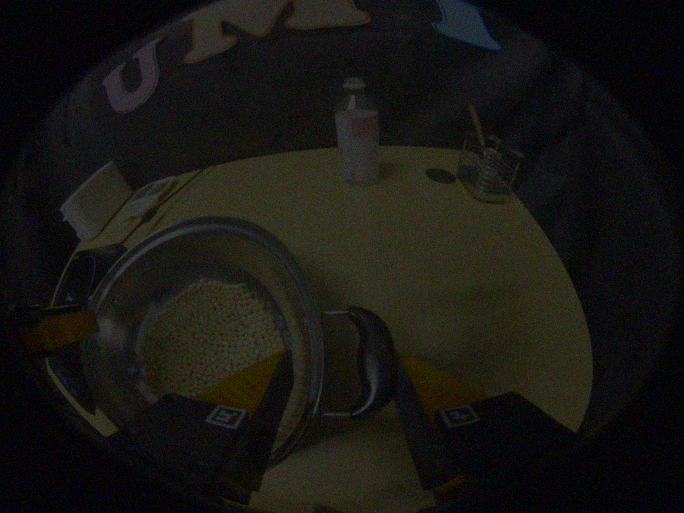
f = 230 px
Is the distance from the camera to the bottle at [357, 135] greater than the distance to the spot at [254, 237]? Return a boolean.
true

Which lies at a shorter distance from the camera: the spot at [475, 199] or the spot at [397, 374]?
the spot at [397, 374]

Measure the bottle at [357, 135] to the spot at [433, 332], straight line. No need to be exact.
28 centimetres

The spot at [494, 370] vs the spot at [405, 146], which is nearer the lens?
the spot at [494, 370]

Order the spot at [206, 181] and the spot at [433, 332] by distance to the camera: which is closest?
the spot at [433, 332]

